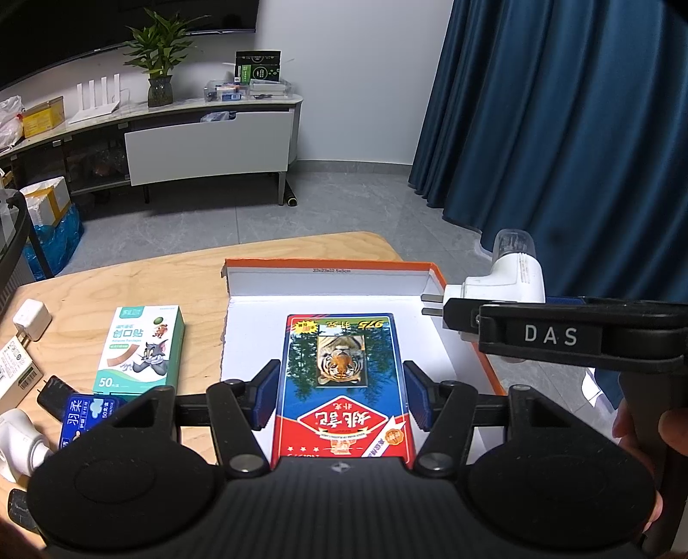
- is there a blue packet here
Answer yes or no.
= yes
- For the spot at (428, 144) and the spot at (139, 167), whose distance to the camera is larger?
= spot at (428, 144)
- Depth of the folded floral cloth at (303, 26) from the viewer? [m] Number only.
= not visible
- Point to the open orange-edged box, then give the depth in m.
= (387, 302), 0.357 metres
